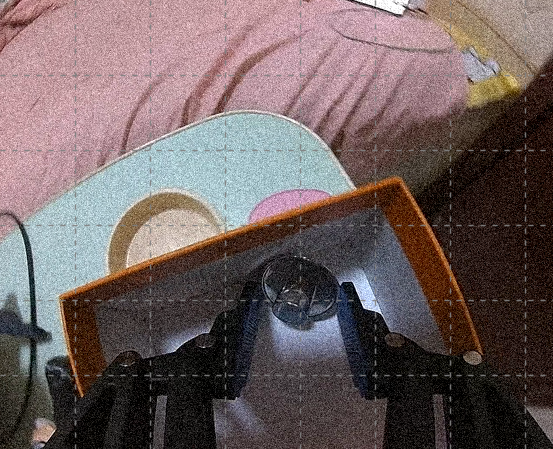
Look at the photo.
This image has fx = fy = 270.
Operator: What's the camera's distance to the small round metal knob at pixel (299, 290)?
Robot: 111 millimeters, roughly.
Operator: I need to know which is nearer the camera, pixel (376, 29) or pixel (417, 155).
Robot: Pixel (376, 29) is closer to the camera.
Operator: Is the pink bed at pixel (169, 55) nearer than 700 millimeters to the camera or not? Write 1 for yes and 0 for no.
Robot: 1
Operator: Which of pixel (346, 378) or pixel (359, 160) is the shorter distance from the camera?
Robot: Pixel (346, 378) is in front.
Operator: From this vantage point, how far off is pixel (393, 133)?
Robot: Pixel (393, 133) sits about 345 millimeters away.
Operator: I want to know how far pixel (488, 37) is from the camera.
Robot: 310 millimeters.
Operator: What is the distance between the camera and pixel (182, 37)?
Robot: I'd estimate 338 millimeters.
